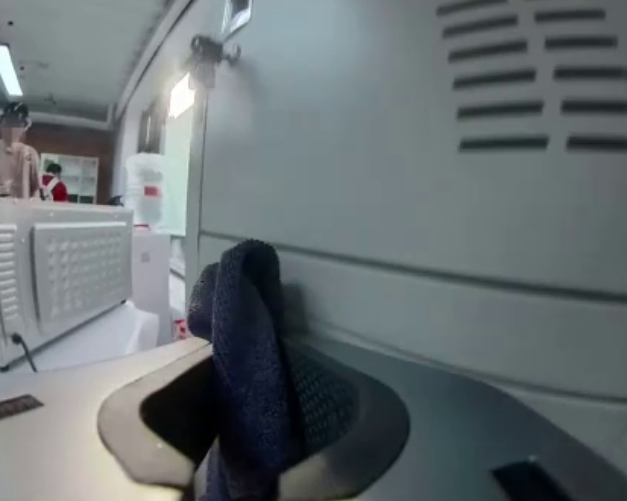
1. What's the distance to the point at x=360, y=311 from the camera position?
approximately 11.0 centimeters
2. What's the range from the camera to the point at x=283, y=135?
approximately 12.6 centimeters
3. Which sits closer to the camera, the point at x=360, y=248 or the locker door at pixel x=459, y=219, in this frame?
the locker door at pixel x=459, y=219
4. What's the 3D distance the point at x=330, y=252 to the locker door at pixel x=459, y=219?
approximately 5.9 centimeters
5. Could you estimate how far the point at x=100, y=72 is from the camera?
approximately 162.9 centimeters
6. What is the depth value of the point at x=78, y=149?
approximately 231.6 centimeters
